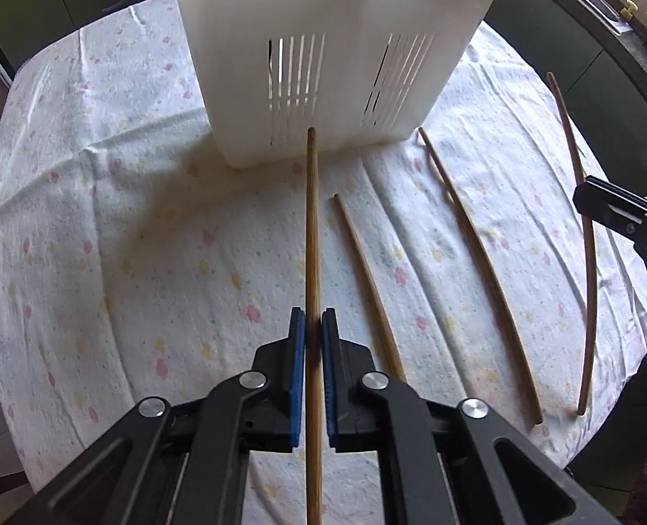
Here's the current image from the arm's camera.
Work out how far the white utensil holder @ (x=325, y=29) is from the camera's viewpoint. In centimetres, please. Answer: About 10.2 centimetres.
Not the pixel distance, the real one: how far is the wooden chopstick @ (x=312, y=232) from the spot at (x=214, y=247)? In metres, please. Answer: About 0.071 metres.
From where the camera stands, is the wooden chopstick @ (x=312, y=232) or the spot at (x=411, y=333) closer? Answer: The wooden chopstick @ (x=312, y=232).
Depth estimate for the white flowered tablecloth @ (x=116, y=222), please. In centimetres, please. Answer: About 16.8 centimetres.
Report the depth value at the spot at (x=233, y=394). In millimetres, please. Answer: About 75 millimetres.
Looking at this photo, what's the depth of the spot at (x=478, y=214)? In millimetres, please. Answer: About 201 millimetres.
